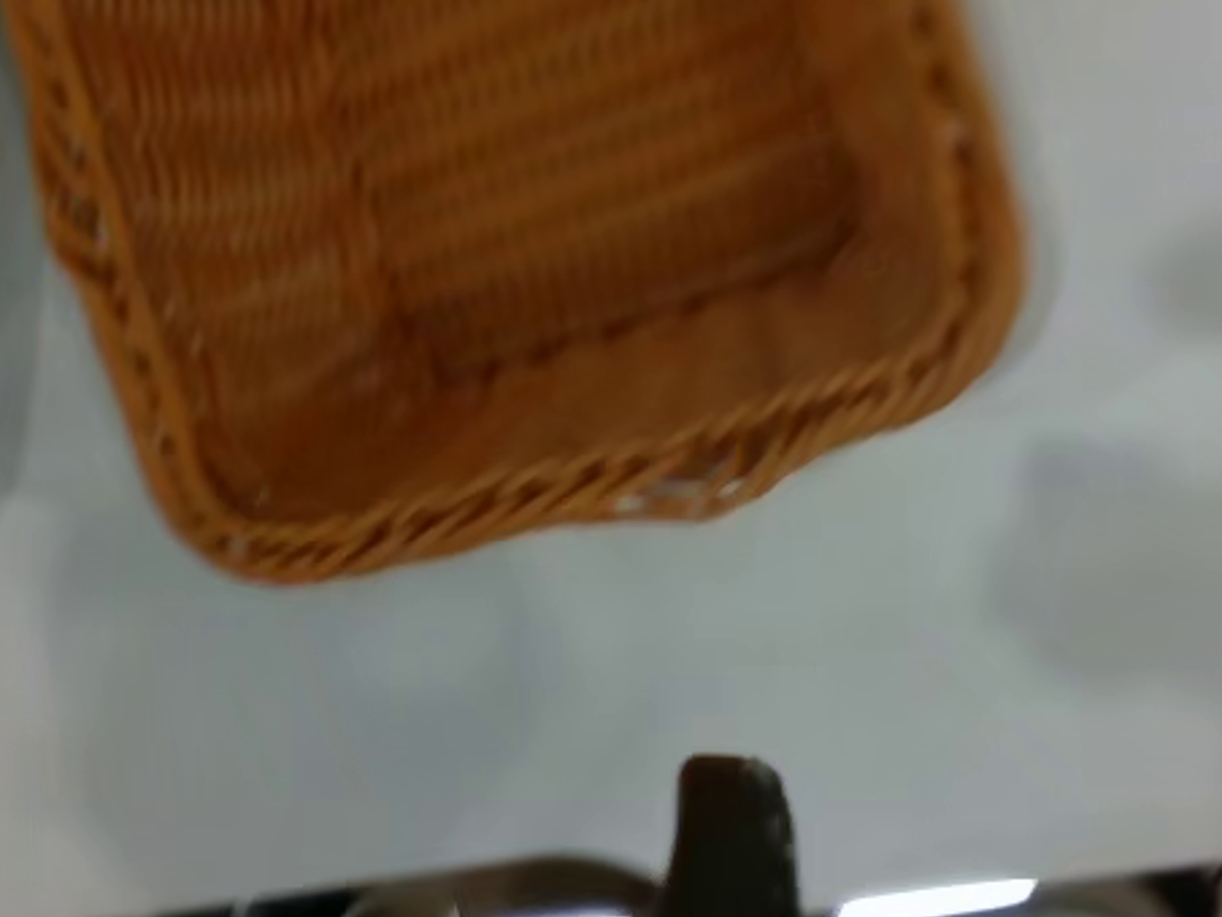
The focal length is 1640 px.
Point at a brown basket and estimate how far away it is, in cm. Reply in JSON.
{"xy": [512, 117], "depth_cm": 43.6}
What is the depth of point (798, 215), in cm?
41.5
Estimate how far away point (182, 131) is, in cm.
40.0
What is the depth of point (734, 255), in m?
0.420
